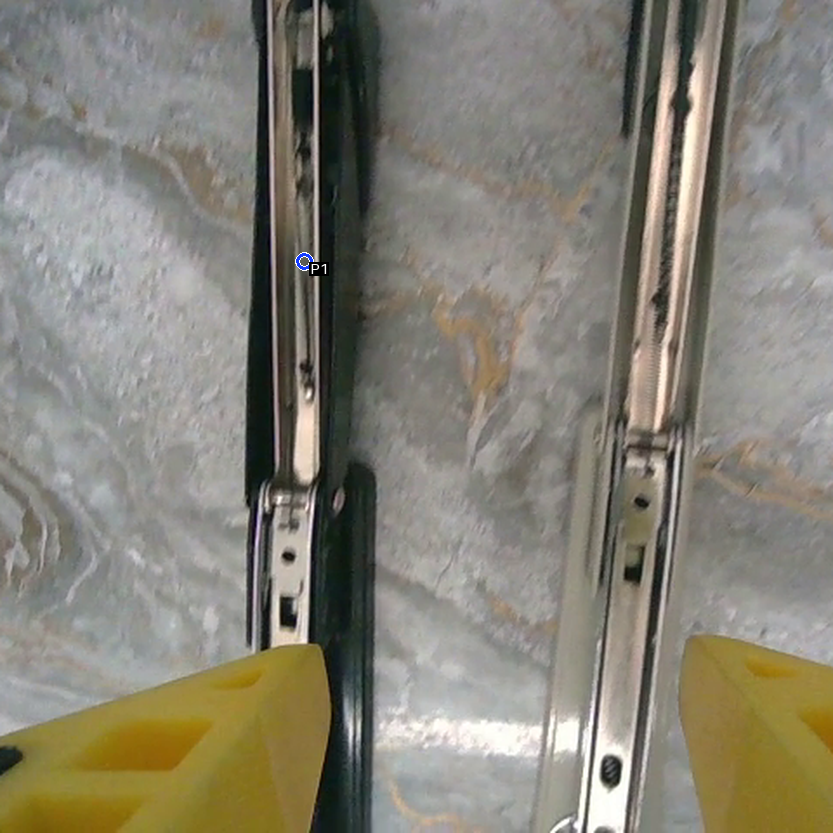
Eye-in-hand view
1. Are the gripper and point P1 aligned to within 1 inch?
no
